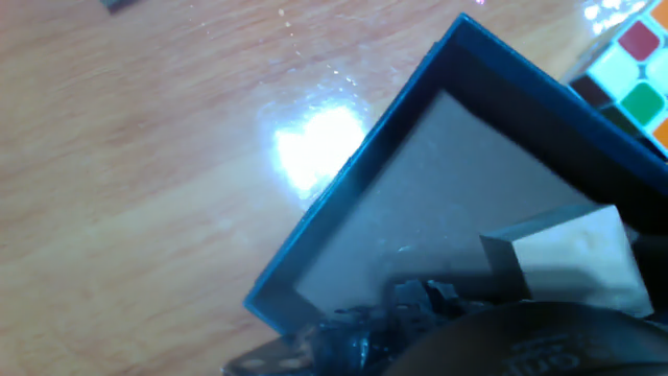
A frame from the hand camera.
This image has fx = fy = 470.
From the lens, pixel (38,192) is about 10.8 inches away.
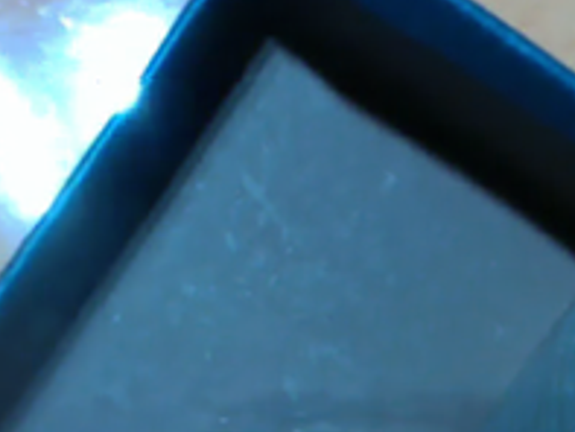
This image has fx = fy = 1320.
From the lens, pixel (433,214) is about 10.8 inches away.
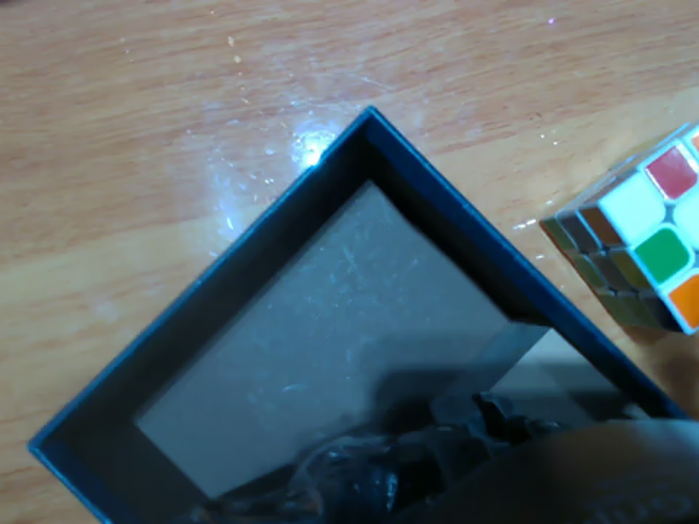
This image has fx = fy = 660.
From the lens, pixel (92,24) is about 11.1 inches away.
